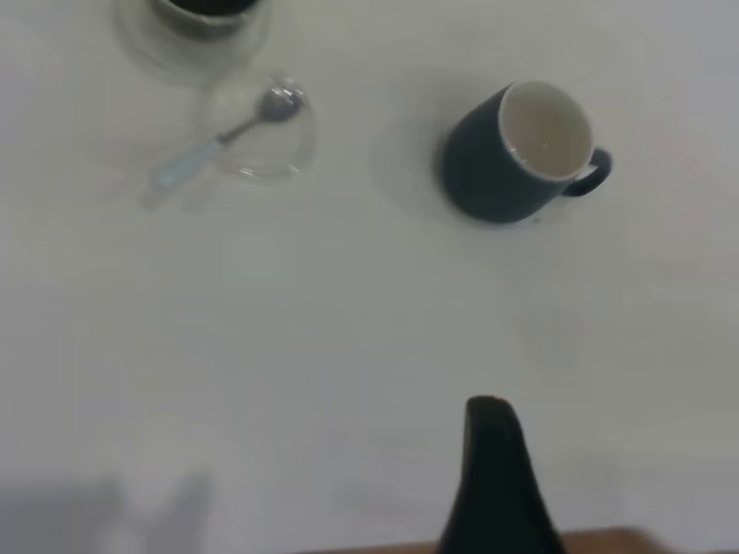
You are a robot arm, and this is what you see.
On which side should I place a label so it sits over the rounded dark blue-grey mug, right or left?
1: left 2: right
2

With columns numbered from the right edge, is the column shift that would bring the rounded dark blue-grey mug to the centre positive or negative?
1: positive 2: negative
1

